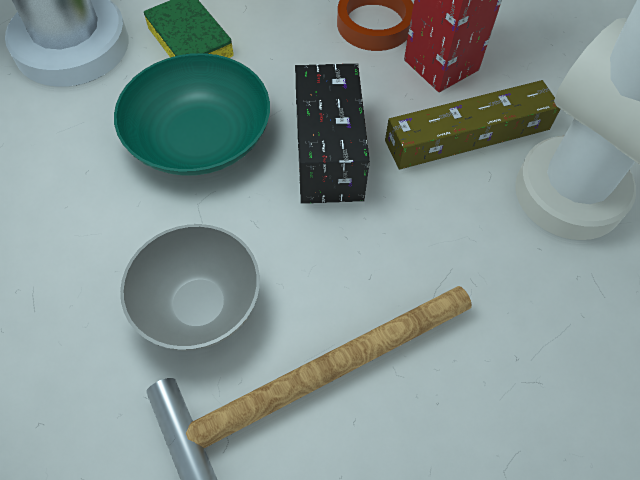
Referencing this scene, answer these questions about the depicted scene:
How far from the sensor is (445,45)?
2.210 ft

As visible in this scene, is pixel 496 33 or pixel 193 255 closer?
pixel 193 255

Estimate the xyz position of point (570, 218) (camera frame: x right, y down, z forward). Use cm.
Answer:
(25.1, -2.2, 60.3)

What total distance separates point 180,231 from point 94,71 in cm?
27.6

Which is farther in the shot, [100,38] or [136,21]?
[136,21]

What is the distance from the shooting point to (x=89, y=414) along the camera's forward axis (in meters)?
0.535

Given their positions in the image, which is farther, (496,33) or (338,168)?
(496,33)

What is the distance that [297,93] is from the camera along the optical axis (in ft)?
2.070

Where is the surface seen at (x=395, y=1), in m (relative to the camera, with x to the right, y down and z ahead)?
(0.099, -0.313, 0.790)

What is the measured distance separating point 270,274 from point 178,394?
14.8 cm

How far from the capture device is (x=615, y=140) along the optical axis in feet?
1.689

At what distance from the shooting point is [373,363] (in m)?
0.561

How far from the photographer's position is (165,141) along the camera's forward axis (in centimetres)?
68.3

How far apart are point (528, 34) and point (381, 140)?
10.56 inches

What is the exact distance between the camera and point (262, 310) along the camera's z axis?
23.08 inches

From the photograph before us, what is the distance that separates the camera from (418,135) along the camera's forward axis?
0.646 meters

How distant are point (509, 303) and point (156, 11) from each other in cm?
55.1
